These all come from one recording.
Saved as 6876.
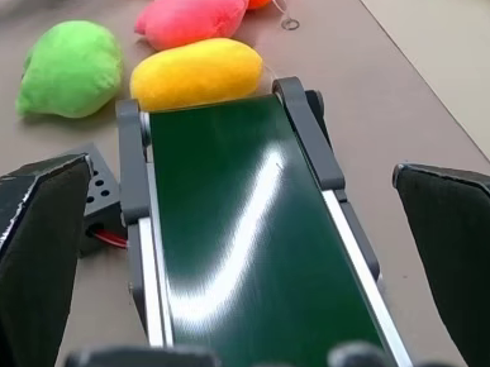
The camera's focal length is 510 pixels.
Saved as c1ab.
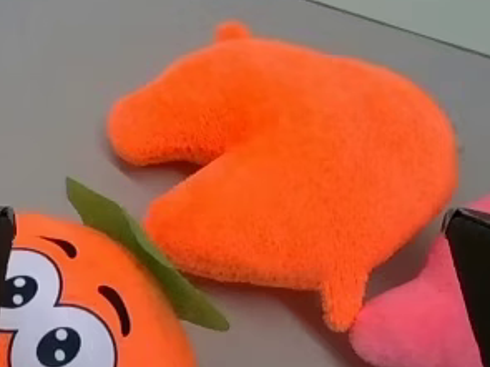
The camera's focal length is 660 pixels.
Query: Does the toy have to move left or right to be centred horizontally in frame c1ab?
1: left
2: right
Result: 1
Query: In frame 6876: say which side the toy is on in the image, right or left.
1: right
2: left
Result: 2
